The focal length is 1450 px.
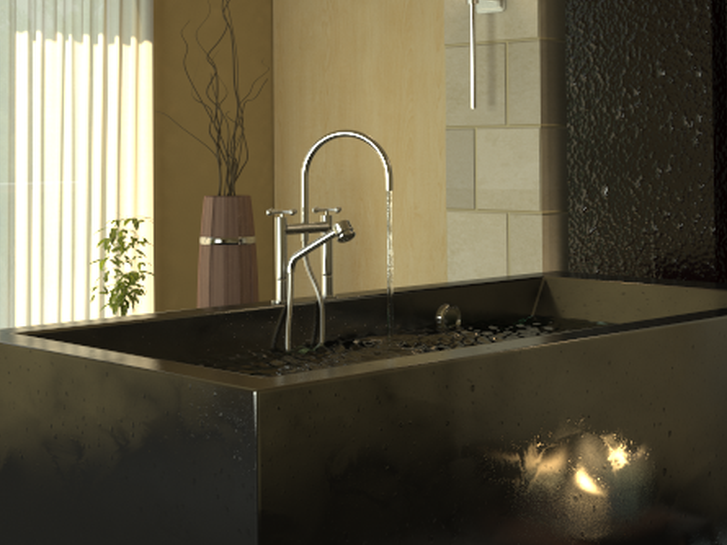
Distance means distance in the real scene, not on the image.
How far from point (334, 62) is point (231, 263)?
4.03ft

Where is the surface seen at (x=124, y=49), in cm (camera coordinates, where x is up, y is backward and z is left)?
(91, -595, 97)

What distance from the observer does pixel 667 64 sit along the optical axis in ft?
15.2

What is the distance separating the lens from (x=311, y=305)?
12.6ft

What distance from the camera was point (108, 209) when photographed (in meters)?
5.94

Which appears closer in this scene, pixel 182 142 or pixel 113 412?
pixel 113 412

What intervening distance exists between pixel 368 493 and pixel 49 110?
3.47 meters

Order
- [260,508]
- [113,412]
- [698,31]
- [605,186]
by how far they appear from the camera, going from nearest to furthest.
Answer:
1. [260,508]
2. [113,412]
3. [698,31]
4. [605,186]

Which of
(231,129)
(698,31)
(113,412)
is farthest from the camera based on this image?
(231,129)

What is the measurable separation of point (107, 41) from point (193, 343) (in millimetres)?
2633

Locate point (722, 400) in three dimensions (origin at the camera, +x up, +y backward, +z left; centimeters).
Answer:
(-31, -346, -86)

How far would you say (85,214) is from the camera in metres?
5.89

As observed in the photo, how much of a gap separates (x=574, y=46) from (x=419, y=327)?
4.35ft

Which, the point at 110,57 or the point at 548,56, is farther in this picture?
the point at 110,57

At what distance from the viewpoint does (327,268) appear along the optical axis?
3.92 metres

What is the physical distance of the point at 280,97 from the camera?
257 inches

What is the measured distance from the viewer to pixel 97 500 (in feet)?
9.30

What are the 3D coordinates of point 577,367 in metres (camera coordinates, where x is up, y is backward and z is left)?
(-0.20, -3.07, -0.45)

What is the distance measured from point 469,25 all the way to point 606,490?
2.36 metres

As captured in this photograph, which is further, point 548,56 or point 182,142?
point 182,142

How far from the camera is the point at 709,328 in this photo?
3408 millimetres

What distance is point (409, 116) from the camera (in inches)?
234

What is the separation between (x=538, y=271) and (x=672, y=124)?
0.74 meters
